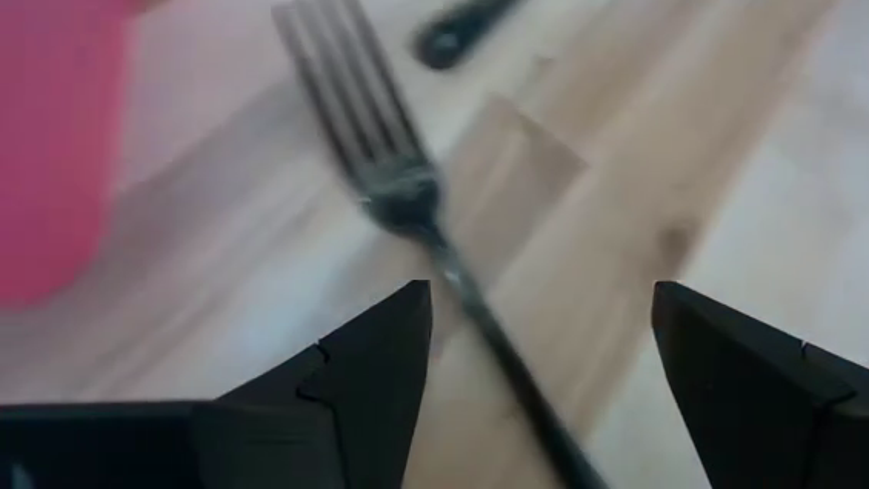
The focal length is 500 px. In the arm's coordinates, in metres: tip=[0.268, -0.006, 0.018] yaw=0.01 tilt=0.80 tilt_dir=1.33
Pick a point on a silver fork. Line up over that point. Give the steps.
Silver fork: at (388, 166)
Going straight down, the gripper lands at: (508, 330)
Offset right in the picture: about -0.036 m
Offset up in the picture: about 0.046 m
Picture right, in the arm's axes = (cos(yaw), sin(yaw)) = (cos(0.01), sin(0.01)) = (1.000, 0.010)
Picture up, in the arm's axes = (-sin(yaw), cos(yaw)) = (-0.010, 1.000)
Move = offset right * picture right + offset up * picture up = -0.036 * (1.000, 0.010) + 0.046 * (-0.010, 1.000) = (-0.036, 0.046) m
New position = tip + move = (0.268, -0.006) + (-0.036, 0.046) = (0.232, 0.040) m
Length of the move = sqrt((-0.036)^2 + 0.046^2) = 0.058 m
Lined up before moving (within 0.02 m)? 0.058 >= 0.02, so no
